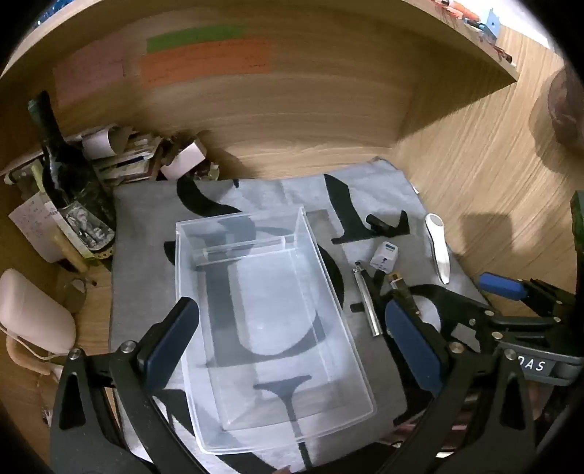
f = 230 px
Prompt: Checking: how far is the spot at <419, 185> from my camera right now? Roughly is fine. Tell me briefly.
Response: Approximately 430 millimeters.

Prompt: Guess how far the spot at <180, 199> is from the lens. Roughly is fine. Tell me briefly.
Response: It's 307 millimeters away.

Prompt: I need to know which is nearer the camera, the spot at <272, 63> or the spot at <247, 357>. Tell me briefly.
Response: Should be the spot at <247, 357>.

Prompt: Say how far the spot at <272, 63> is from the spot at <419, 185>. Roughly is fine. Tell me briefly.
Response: Just about 382 millimeters.

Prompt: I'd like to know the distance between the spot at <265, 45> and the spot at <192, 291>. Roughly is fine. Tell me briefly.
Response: It's about 370 millimeters.

